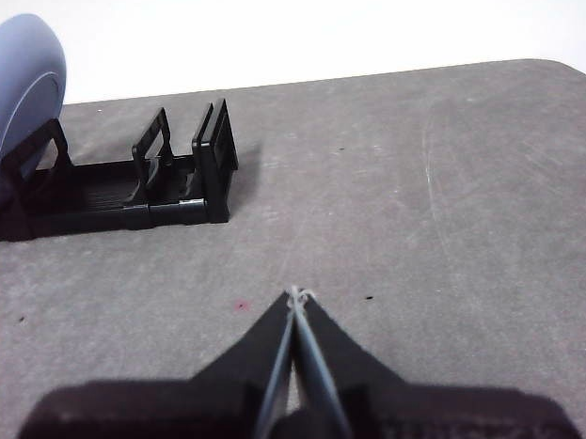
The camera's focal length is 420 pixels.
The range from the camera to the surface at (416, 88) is 636 mm.
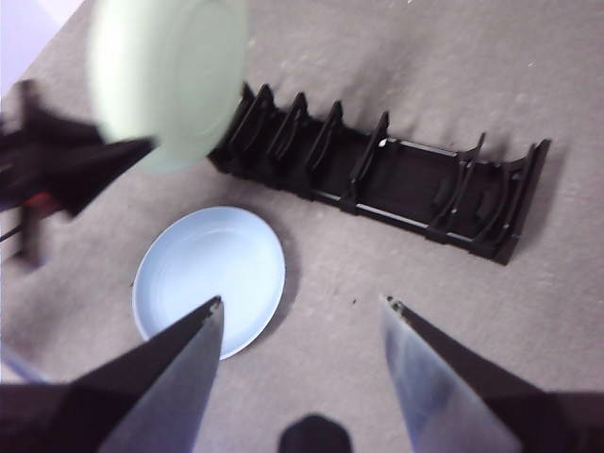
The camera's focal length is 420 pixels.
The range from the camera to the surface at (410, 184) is 529 mm.
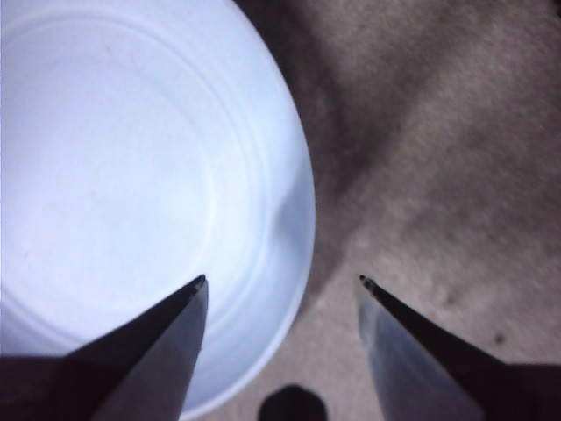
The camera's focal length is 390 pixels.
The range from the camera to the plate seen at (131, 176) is 169 mm.
